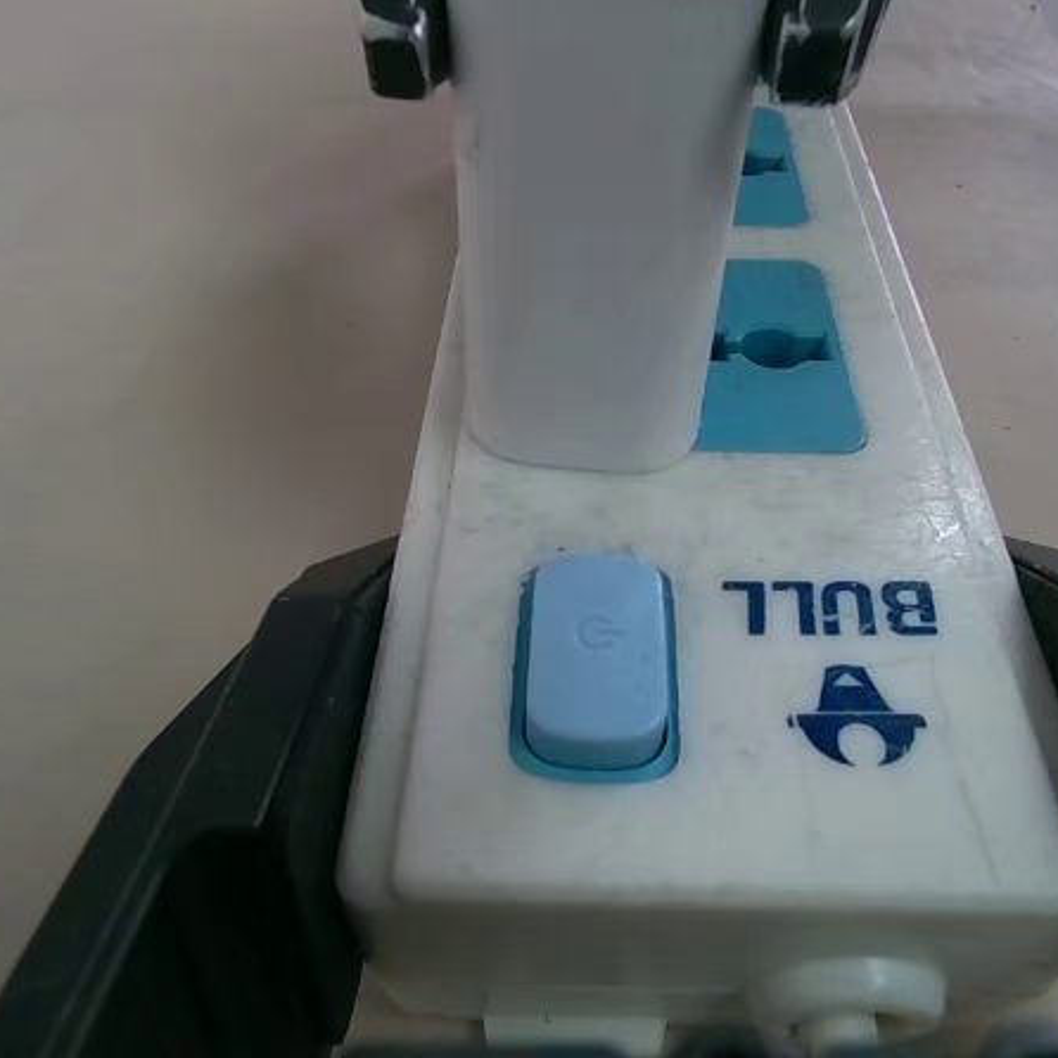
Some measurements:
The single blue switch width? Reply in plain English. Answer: The single blue switch: about 1.3 centimeters.
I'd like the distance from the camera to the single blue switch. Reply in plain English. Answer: It's roughly 7.4 centimeters from the lens.
